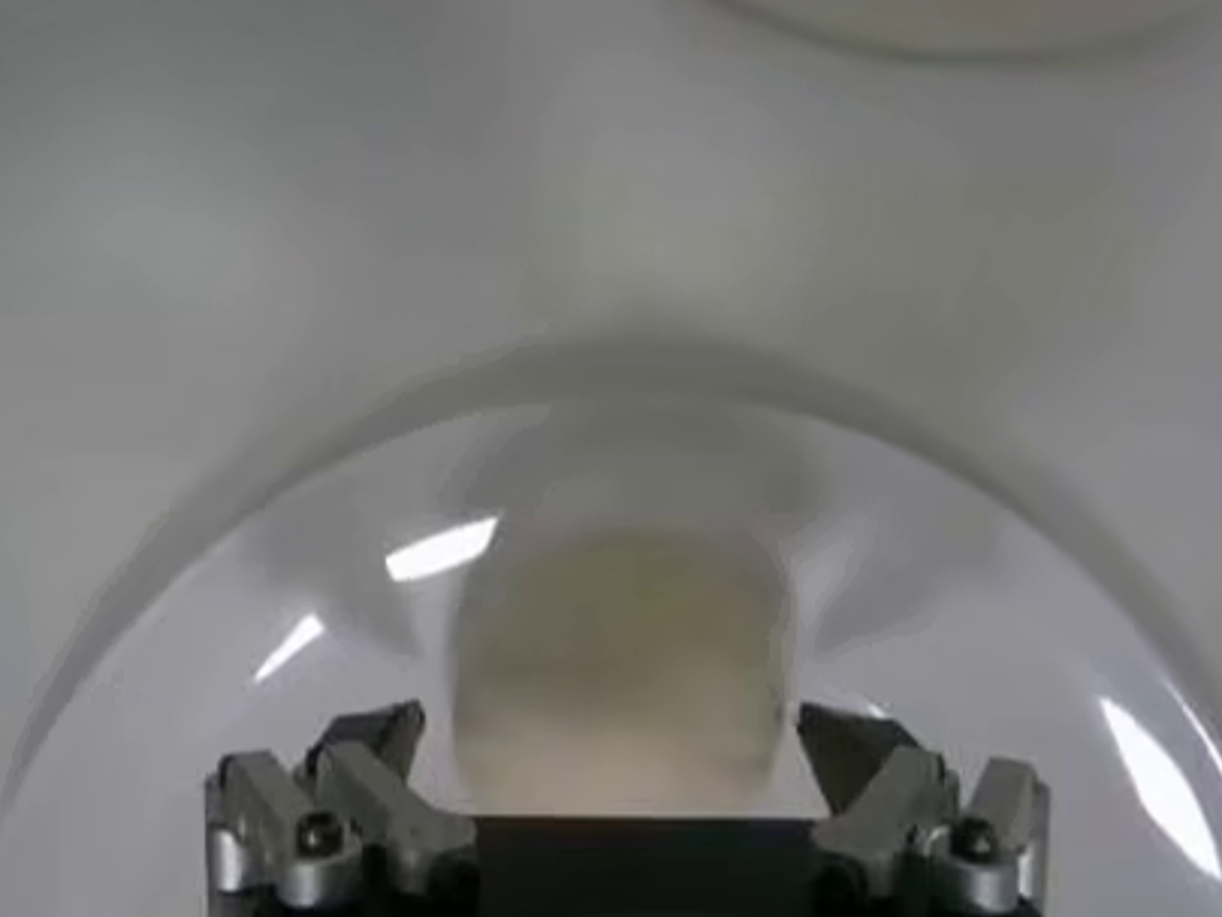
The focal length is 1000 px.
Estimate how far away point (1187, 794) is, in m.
0.24
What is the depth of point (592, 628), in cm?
25.6
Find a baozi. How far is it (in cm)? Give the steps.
Pixel: (611, 665)
Edge pixels: (451, 671), (792, 671)
Size in the image = 792 - 451 = 341 px
Actual size ≈ 8.7 cm
Distance from the camera = focal length * actual size / size in the image = 1000 * 8.7 / 341 = 25.5 cm
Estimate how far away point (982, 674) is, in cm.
25.4
